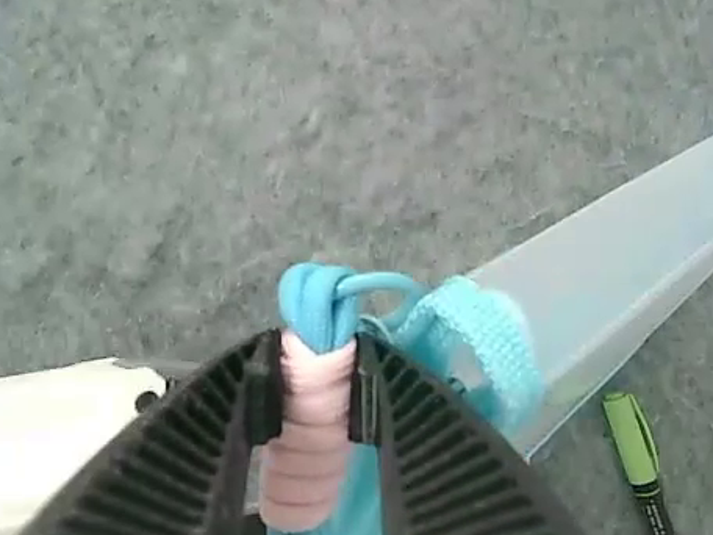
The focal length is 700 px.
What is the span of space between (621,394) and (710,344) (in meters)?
0.05

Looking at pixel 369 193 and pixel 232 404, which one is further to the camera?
pixel 369 193

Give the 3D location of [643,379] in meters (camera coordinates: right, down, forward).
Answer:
(0.132, 0.051, 0.326)

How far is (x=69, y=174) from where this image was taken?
0.30 m

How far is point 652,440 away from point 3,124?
12.46 inches

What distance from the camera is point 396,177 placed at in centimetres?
31.3

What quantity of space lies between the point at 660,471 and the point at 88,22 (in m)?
0.32

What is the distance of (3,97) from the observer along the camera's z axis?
0.29 metres

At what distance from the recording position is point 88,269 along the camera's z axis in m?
0.29

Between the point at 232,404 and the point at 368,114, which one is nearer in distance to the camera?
the point at 232,404

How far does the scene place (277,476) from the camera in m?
0.13

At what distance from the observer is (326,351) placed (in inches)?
5.03

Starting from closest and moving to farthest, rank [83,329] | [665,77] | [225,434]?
1. [225,434]
2. [83,329]
3. [665,77]

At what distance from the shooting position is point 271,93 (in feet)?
1.01

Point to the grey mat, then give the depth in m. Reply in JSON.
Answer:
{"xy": [86, 57], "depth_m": 0.298}

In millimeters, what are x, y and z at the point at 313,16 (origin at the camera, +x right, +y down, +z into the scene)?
(-19, -112, 312)

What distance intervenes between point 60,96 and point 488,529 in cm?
27.3

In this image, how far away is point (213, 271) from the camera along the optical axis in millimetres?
301
